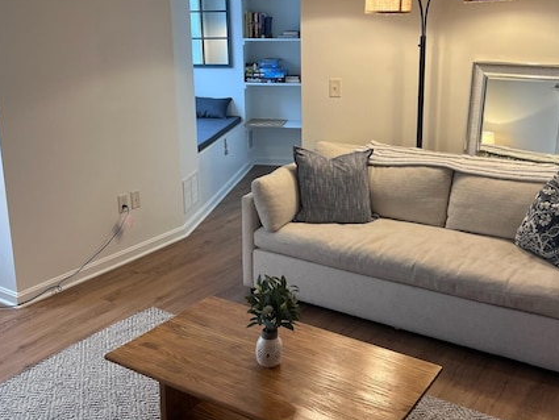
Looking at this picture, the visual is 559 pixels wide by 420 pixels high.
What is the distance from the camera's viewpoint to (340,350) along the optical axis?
90.4 inches

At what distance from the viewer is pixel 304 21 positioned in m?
3.95

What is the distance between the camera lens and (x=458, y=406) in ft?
8.61

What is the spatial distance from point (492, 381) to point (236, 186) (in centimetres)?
348

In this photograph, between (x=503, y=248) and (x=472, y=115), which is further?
(x=472, y=115)

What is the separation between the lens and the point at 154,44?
4.05m

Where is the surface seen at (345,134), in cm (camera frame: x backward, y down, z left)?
(-407, -47, -42)

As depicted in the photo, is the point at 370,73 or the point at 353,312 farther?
the point at 370,73

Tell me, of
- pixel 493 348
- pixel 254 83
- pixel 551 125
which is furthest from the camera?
pixel 254 83

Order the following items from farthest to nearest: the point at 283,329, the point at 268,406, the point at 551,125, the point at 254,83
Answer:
the point at 254,83, the point at 551,125, the point at 283,329, the point at 268,406

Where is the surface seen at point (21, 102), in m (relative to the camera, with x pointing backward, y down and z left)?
(-3.34, -0.56, 1.33)

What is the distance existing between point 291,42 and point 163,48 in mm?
2141

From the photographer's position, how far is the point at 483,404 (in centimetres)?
264

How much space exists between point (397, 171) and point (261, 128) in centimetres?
305

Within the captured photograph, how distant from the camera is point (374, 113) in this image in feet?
13.0

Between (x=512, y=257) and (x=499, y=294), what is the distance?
0.88 feet

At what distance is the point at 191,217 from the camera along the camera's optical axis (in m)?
4.77

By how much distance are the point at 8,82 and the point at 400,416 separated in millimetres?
2505

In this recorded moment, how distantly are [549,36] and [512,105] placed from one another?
1.37 feet

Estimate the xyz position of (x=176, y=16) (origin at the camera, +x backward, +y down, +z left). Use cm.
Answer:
(-423, -128, 68)

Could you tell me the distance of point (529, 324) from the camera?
9.08ft

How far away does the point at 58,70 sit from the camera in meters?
3.49

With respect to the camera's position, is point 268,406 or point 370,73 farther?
point 370,73
